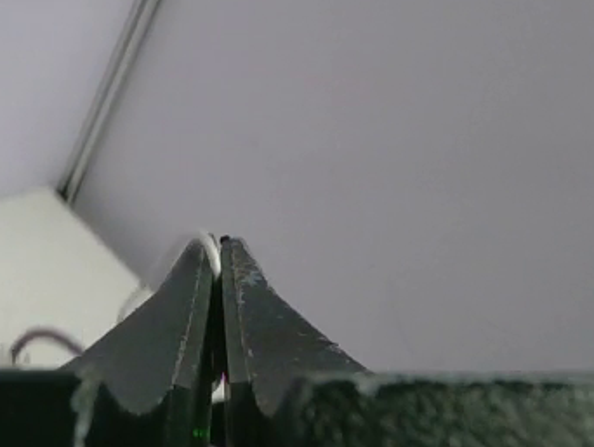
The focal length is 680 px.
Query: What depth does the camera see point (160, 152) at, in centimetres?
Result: 104.8 centimetres
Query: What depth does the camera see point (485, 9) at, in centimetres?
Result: 77.0 centimetres
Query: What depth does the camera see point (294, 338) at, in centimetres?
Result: 9.2 centimetres
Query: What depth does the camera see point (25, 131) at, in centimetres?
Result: 97.3 centimetres
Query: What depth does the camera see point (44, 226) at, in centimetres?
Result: 104.4 centimetres
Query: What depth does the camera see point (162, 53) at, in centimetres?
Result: 99.8 centimetres
